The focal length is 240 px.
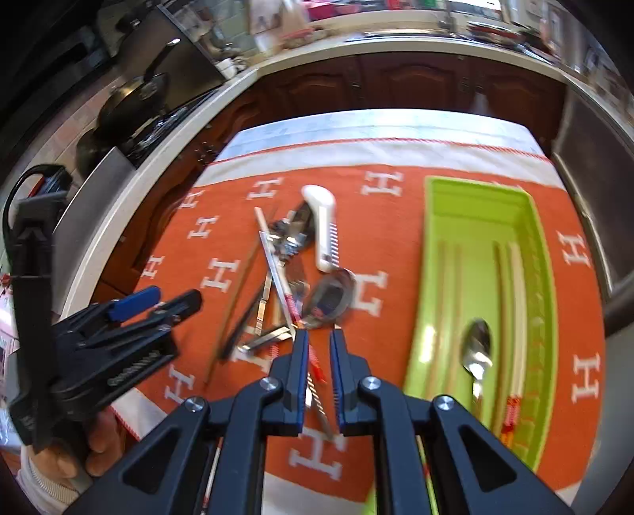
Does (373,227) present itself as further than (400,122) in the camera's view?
No

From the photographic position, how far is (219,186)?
0.397m

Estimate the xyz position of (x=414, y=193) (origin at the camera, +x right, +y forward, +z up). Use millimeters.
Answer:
(115, 264, 96)

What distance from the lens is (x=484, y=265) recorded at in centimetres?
19.6

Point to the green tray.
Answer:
(539, 254)

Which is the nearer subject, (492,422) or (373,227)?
(492,422)

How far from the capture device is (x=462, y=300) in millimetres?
189

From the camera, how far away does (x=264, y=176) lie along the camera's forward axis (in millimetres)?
367

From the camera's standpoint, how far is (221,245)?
0.314 meters

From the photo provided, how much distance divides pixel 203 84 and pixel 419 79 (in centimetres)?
75.8

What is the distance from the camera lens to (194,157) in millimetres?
503

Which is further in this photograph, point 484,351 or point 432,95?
point 432,95

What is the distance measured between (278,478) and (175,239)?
1.245ft

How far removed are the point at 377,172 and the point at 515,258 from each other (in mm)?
203

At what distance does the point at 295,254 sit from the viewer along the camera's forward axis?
0.878 ft

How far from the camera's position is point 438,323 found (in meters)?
0.186

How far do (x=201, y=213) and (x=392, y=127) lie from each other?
36.1 cm

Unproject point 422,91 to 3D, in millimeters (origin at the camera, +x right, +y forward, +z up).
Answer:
(339, 572, 591)
